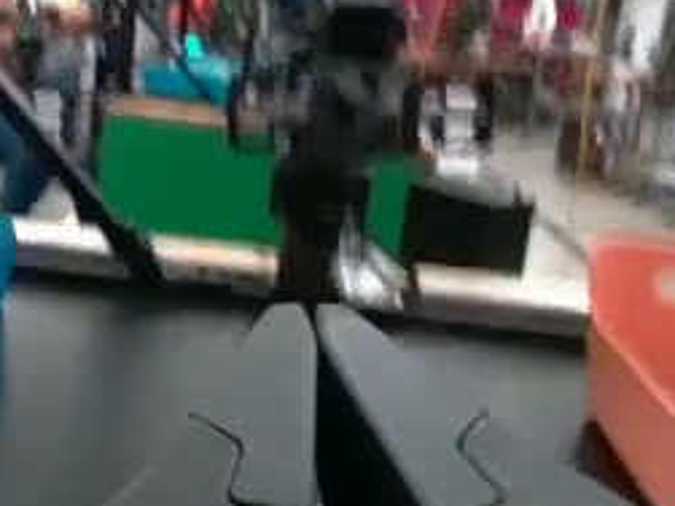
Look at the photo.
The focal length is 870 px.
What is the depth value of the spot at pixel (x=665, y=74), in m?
4.92 metres

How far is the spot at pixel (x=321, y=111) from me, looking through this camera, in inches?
23 inches

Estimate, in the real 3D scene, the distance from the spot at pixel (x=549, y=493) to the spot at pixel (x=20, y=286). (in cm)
75 centimetres

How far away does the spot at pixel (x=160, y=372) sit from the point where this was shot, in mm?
612 millimetres

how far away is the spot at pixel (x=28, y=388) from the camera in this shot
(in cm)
56 centimetres

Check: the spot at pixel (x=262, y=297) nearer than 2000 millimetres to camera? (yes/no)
yes

